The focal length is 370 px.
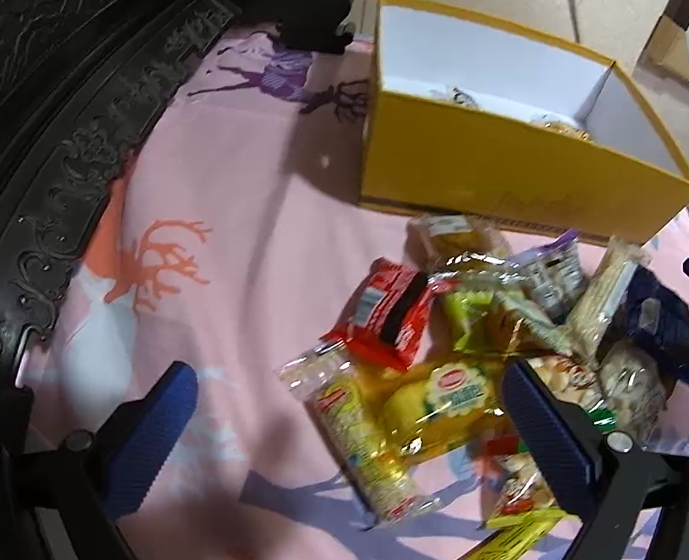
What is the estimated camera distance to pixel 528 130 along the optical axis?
220 millimetres

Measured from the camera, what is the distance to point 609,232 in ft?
1.010

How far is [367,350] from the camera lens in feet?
0.805

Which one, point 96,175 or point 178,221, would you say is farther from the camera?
point 178,221

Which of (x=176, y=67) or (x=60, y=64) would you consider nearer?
(x=60, y=64)

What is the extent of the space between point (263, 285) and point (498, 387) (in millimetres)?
181

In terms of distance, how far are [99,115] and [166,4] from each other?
0.178 metres

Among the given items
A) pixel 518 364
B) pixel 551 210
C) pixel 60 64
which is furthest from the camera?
pixel 551 210

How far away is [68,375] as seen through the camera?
0.220 metres

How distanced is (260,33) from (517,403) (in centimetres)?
55.1

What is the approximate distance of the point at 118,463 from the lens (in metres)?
0.064

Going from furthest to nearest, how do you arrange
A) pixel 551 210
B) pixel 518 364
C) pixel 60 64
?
pixel 551 210, pixel 60 64, pixel 518 364

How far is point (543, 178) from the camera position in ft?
0.843

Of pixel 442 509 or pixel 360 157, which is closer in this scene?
pixel 442 509

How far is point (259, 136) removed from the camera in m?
0.355

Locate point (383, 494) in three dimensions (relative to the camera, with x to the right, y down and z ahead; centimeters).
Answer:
(2.3, 13.1, 20.0)

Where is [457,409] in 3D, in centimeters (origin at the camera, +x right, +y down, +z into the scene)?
(6.7, 7.9, 21.0)

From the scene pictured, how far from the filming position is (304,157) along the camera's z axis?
13.58 inches

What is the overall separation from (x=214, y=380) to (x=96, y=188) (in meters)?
0.166

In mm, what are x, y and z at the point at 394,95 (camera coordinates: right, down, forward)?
(32, -116, 214)

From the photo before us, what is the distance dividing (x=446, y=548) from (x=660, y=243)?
0.424m

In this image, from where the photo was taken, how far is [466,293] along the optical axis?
0.265 m

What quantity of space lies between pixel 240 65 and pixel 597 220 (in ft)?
1.471
